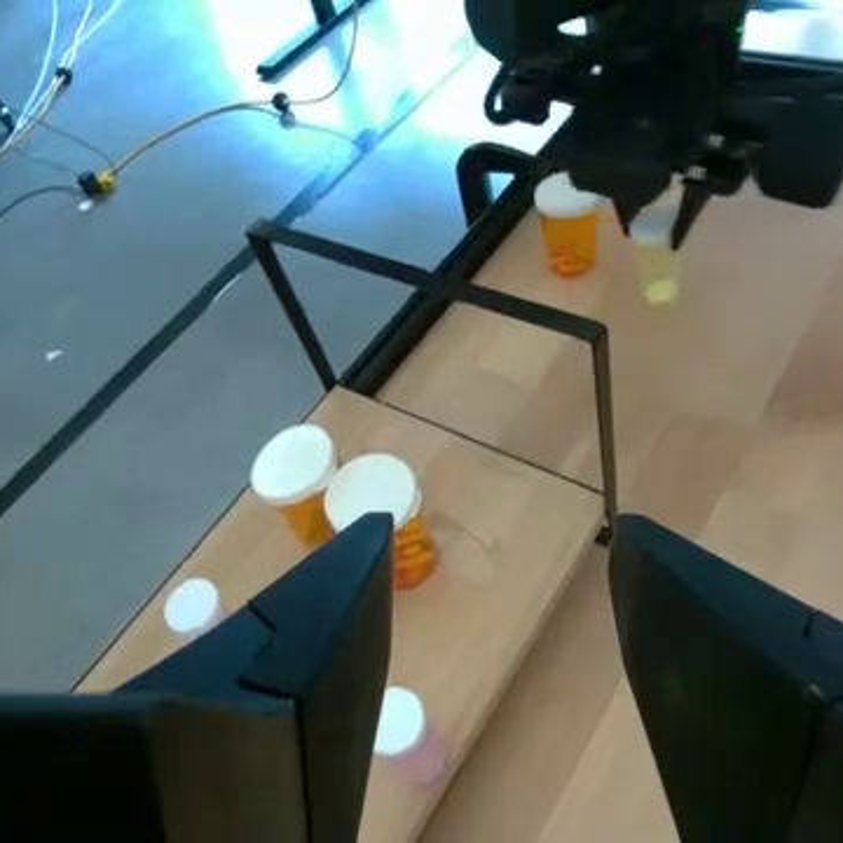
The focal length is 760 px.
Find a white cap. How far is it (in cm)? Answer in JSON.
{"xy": [293, 467], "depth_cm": 37.8}
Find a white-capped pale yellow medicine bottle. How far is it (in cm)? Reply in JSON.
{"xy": [656, 258], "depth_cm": 49.7}
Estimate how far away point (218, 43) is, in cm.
305.6
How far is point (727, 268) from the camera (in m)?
0.56
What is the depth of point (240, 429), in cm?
173.0
